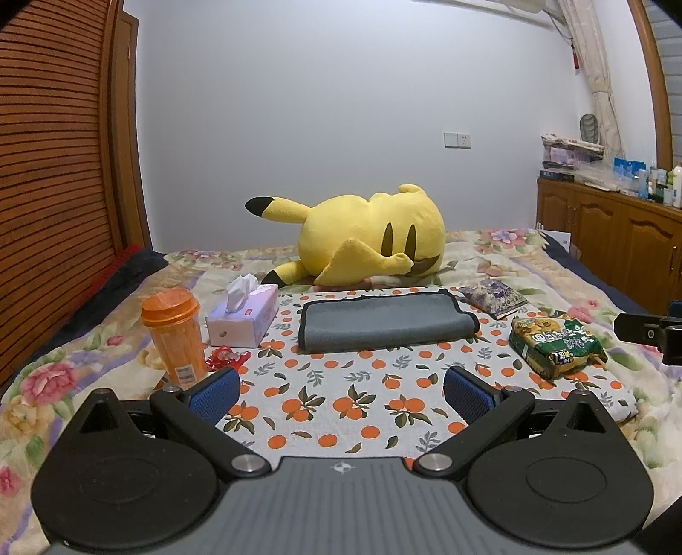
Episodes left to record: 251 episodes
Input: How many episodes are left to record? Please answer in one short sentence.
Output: There are 251 episodes left to record.
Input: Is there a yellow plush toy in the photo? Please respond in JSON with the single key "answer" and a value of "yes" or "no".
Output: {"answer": "yes"}
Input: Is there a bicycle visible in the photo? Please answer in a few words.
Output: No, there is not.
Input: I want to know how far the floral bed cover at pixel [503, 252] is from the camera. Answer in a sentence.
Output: The camera is 40 inches from the floral bed cover at pixel [503, 252].
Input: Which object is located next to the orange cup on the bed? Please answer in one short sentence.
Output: The tissue box is next to the orange cup.
